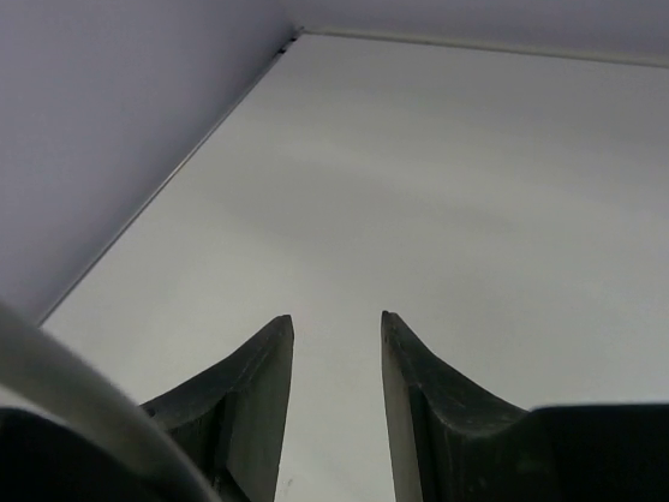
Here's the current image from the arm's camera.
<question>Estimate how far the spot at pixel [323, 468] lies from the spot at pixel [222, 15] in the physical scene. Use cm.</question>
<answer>64.5 cm</answer>
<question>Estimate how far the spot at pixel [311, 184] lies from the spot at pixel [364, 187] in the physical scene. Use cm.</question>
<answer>7.1 cm</answer>
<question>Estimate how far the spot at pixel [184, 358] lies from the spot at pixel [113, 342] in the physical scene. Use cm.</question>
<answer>11.3 cm</answer>
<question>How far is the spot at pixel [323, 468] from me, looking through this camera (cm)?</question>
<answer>36.8 cm</answer>
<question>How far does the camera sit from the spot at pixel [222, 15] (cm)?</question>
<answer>71.5 cm</answer>
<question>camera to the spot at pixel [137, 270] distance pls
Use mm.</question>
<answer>600 mm</answer>
